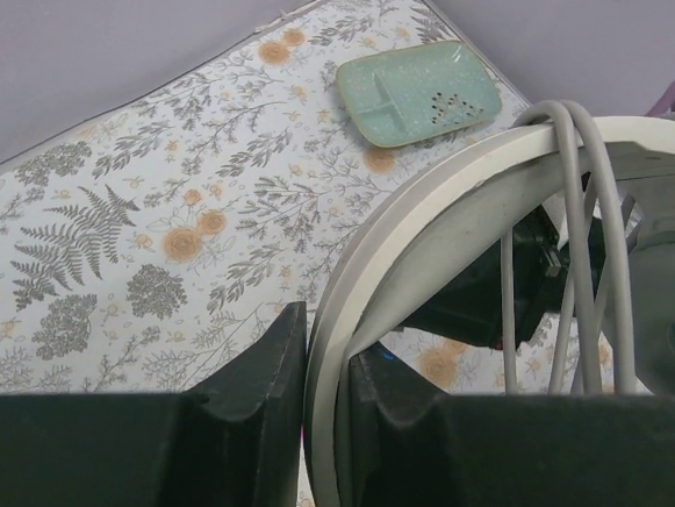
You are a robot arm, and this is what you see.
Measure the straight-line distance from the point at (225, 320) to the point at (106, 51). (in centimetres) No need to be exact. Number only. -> 32
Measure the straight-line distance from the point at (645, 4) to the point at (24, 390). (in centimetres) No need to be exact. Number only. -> 78
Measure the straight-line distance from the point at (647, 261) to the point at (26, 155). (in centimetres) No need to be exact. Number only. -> 58
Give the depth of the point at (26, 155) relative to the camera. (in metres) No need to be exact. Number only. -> 0.50
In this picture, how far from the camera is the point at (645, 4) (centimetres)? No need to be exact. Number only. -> 53
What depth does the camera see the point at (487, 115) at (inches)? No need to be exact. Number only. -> 24
